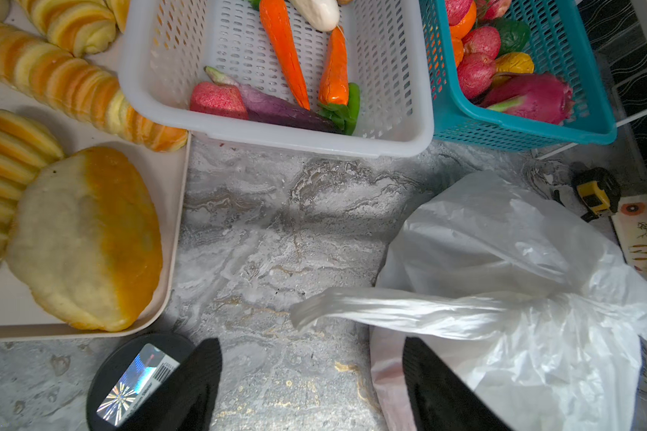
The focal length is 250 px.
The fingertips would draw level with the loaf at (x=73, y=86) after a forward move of 19.7 cm.
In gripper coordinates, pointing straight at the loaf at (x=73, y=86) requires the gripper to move up.
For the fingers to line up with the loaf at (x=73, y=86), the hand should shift 21.8 cm to the left.
